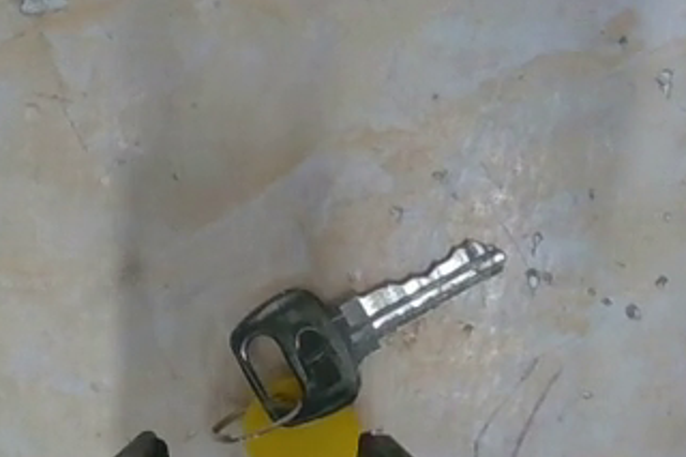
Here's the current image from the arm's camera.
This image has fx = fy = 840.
Input: Does this frame include the single loose key? Answer yes or no.
Output: yes
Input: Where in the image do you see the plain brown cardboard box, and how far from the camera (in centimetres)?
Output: I can't see the plain brown cardboard box here.
